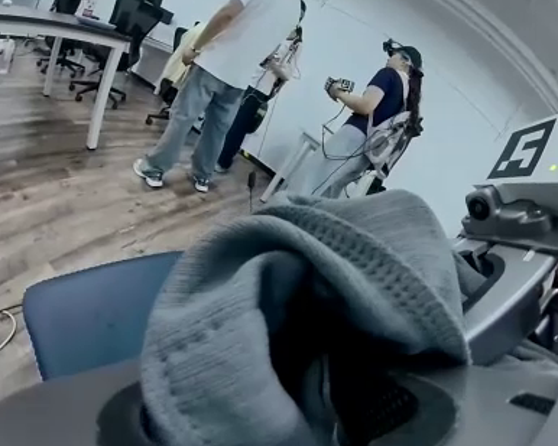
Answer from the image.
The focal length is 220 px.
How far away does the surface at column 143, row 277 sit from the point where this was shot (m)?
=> I'd say 0.394 m.
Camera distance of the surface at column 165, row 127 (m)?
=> 2.043 m or so.
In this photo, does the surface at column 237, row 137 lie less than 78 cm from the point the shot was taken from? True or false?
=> False
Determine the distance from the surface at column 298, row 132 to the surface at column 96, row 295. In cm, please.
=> Roughly 242.0 cm in a straight line.
